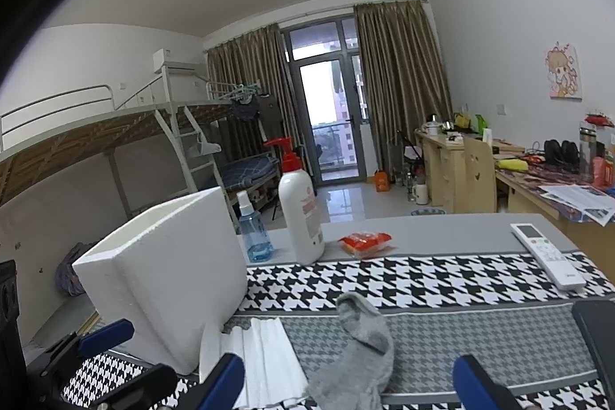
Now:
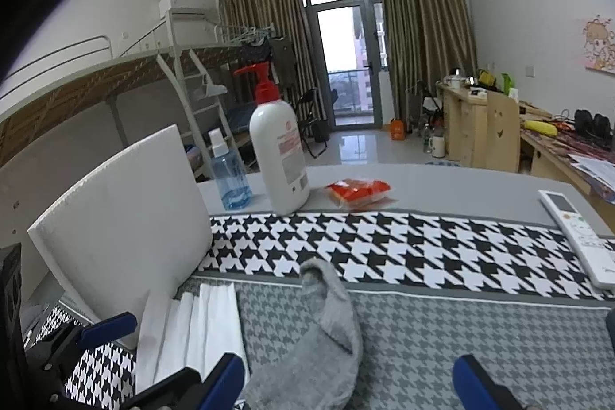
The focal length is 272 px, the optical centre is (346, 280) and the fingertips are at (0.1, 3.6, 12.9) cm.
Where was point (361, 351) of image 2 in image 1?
[393, 349]
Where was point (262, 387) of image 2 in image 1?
[322, 383]
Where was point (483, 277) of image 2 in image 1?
[470, 296]
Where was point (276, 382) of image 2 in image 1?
[332, 379]
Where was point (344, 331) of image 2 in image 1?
[380, 335]
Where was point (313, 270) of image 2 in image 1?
[347, 300]
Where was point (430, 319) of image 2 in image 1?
[435, 327]
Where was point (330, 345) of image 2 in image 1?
[367, 351]
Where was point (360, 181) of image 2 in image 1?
[367, 234]
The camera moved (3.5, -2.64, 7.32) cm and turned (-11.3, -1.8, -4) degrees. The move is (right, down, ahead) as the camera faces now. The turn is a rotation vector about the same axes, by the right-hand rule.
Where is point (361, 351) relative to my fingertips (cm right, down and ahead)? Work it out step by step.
Match in image 1: (393, 349)
Lens distortion: small
With the camera's turn undone = (393, 349) rotated by (11.3, 1.8, 4) degrees = (397, 297)
Parallax in y = 297 − 351 = -54 px
Pixels from centre = 297 − 280 = 17 px
Depth = (focal length × move down − pixels from centre × move ahead) ÷ parallax = (272 × (-2.64) − 17 × 7.32) ÷ (-54) = (-718.08 − 124.44) ÷ (-54) = -842.52 ÷ (-54) = 15.6 cm
Right of the camera = (x − centre x) × depth ÷ focal length = (361 − 346) × 15.6 ÷ 272 = 0.9 cm
Down from the camera = (y − centre y) × depth ÷ focal length = (351 − 280) × 15.6 ÷ 272 = 4.1 cm
From the fingertips = (right, down, depth) − fingertips = (0.9, 4.1, 15.6) − (0.1, 3.6, 12.9) = (0.8, 0.5, 2.7) cm
Between the fingers? no
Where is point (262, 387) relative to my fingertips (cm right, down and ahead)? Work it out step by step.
Match in image 1: (322, 383)
Lens distortion: too large to triangulate
Depth ≈ 15.7 cm
Right of the camera ≈ -5.4 cm
Down from the camera ≈ 6.8 cm
From the fingertips = (right, down, depth) − fingertips = (-5.4, 6.8, 15.7) − (0.1, 3.6, 12.9) = (-5.5, 3.2, 2.8) cm
Between the fingers? no
